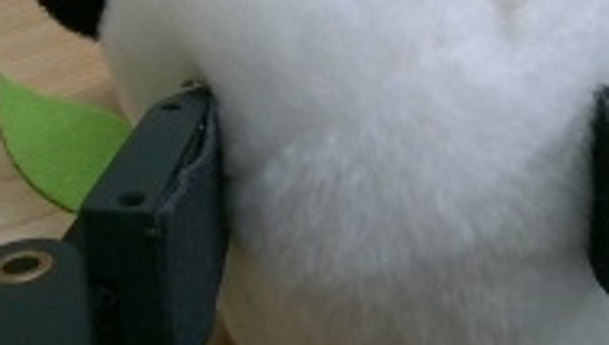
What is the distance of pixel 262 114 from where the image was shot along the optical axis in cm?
9.4

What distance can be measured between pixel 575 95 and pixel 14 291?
0.227 feet

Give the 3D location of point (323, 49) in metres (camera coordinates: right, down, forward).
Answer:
(0.003, -0.016, 0.089)

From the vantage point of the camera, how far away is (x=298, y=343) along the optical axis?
0.10 m

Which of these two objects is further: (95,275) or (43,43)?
(43,43)

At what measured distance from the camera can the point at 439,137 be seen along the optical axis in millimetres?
88

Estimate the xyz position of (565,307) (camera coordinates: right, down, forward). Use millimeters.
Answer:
(35, 18, 93)

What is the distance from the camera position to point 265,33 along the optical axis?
0.09 meters

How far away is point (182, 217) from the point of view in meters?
0.08

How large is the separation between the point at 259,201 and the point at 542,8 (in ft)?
0.15

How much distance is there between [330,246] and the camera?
0.09 metres

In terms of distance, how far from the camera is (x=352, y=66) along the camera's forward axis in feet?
0.29

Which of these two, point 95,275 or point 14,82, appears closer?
point 95,275

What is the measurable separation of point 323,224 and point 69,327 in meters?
0.04

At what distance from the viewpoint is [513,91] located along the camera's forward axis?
0.09 metres

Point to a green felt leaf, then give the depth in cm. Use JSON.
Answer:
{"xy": [53, 137], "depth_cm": 16.4}

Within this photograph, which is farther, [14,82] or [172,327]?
[14,82]

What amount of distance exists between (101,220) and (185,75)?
3.6 cm
